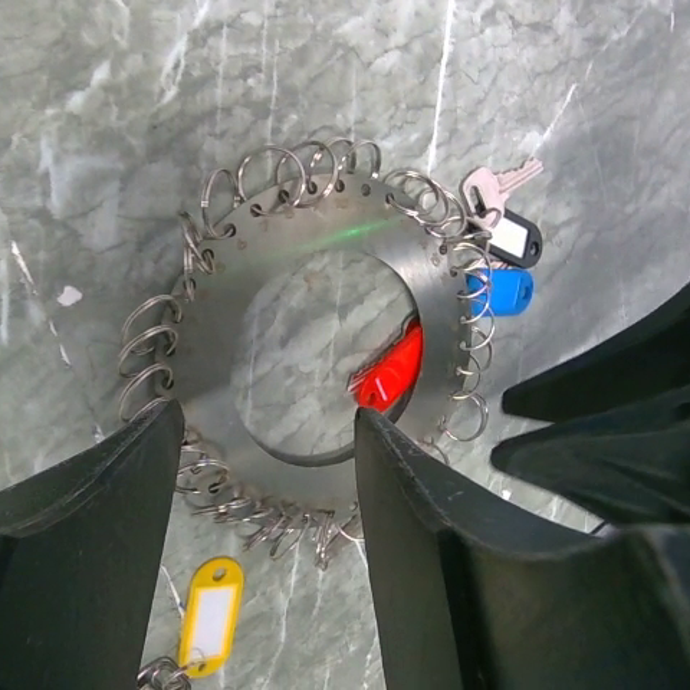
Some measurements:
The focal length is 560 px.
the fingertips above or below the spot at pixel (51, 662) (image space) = above
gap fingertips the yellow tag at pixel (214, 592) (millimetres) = 105
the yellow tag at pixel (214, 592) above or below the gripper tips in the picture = below
